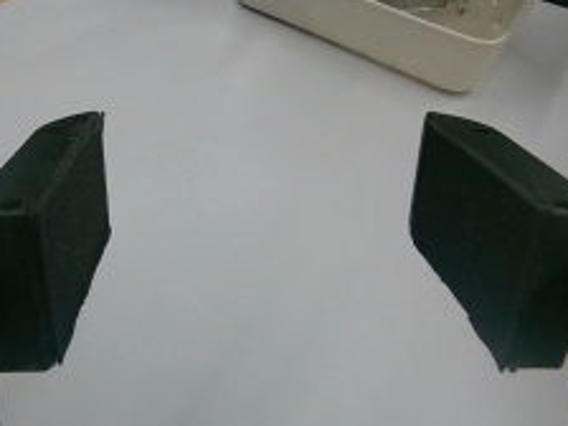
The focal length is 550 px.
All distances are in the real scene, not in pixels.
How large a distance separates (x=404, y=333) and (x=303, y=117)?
0.163 m

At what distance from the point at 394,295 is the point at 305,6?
24.9cm

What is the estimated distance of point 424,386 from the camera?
252 millimetres

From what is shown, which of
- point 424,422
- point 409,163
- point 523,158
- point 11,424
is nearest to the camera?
point 523,158

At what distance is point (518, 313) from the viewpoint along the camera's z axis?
8.5 centimetres

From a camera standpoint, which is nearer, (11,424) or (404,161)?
(11,424)

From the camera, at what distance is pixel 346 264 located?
0.952 ft

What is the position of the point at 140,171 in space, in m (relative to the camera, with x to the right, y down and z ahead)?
(-0.083, -0.024, 0.310)

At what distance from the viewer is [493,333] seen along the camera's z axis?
0.091 metres

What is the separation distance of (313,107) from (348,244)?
12.0 centimetres

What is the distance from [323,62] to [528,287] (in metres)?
0.361

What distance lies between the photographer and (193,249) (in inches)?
10.99

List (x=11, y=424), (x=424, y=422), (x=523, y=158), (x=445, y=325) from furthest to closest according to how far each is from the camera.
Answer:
(x=445, y=325) → (x=424, y=422) → (x=11, y=424) → (x=523, y=158)

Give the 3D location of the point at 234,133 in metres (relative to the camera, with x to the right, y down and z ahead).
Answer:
(-0.032, -0.051, 0.347)

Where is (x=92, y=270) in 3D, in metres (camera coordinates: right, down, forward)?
(-0.034, 0.010, 0.095)

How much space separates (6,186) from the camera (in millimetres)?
75

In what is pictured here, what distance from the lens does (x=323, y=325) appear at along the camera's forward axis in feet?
0.862

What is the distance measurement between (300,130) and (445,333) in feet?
0.508

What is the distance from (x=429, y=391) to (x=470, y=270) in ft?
0.559

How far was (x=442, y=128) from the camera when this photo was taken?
103 millimetres

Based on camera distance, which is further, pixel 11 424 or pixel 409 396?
pixel 409 396

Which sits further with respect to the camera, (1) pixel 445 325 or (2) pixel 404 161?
(2) pixel 404 161

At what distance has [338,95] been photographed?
395mm
